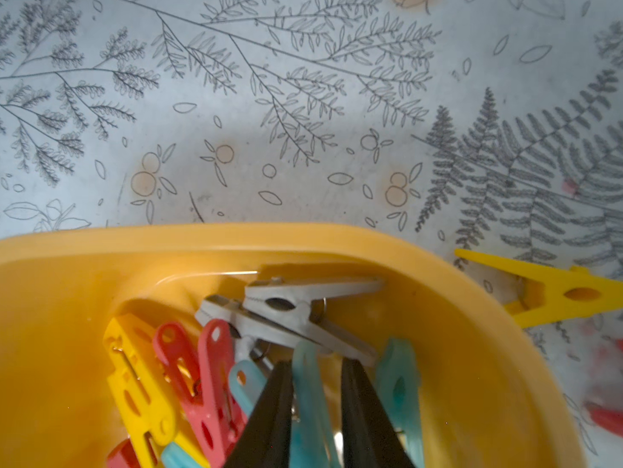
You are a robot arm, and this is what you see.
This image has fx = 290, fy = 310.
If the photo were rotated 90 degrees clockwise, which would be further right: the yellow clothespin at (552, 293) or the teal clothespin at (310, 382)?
the yellow clothespin
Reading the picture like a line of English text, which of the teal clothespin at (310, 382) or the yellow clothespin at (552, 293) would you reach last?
the yellow clothespin
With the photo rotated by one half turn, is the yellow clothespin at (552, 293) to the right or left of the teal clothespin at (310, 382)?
left
